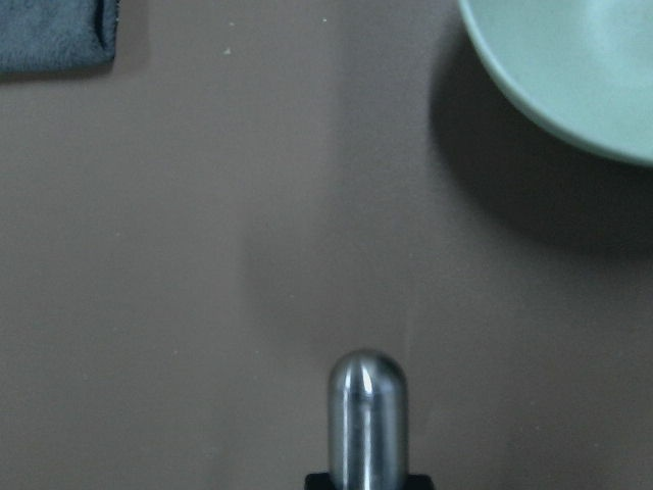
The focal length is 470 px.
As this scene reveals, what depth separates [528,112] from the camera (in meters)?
0.136

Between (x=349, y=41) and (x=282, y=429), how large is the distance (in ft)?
0.556

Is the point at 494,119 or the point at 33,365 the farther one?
the point at 33,365

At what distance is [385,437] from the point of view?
0.124 m

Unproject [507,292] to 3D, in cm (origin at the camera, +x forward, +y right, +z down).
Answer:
(18.3, 7.0, 1.9)

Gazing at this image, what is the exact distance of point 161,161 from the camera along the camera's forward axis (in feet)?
0.732

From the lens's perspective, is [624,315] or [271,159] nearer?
[624,315]

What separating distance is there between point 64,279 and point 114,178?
0.057 meters

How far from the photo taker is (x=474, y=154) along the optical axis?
0.188 metres

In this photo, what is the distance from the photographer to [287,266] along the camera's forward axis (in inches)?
8.10

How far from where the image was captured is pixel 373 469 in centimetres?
12.2

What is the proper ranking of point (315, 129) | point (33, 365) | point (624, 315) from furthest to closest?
point (33, 365) > point (315, 129) > point (624, 315)

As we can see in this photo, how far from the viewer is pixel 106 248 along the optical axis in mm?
229

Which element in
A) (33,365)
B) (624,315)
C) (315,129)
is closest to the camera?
(624,315)

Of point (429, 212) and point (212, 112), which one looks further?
point (212, 112)

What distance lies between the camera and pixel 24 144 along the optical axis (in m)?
0.244

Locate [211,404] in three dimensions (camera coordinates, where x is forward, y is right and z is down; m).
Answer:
(0.212, -0.052, 0.073)

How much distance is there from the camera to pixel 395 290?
7.61 inches

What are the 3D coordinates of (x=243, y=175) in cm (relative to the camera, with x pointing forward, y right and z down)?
(21.2, -3.8, -3.1)

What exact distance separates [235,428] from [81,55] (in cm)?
18.8

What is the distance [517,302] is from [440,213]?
4.5cm

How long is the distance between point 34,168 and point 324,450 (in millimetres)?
200

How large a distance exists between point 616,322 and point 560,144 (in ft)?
0.228
